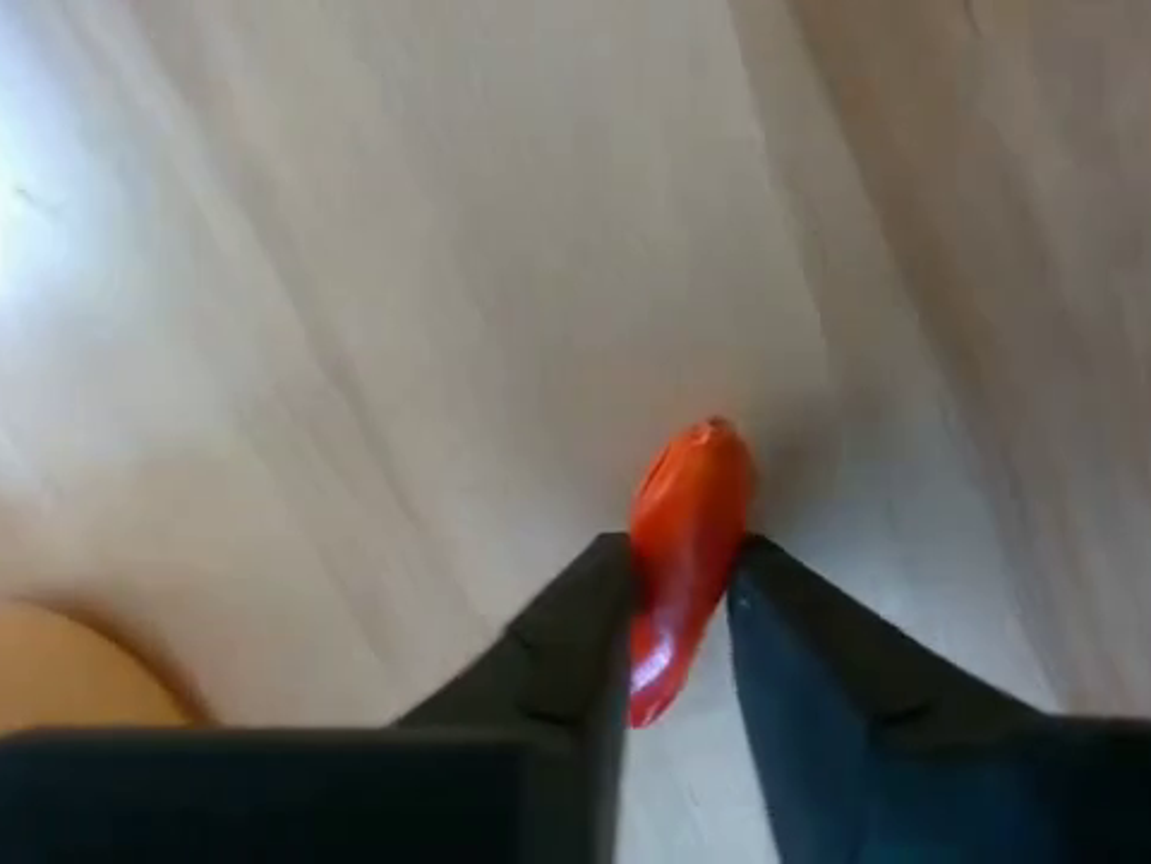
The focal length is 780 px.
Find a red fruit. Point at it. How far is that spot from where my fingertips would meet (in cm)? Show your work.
Where the fingertips would meet: pixel (688, 574), depth ≈ 11.0 cm
Red fruit: pixel (698, 483), depth ≈ 9.6 cm
Ahead = object depth − fingertip depth = 9.6 − 11.0 = -1.4 cm
Right of the fingertips ≈ 0.0 cm
Down from the fingertips ≈ -1.4 cm
Total distance = √(ahead² + right² + down²) = √((-1.4)² + 0.0² + (-1.4)²) = 2.0 cm
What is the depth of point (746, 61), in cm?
8.5
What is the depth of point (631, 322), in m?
0.101
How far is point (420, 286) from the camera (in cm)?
10.5
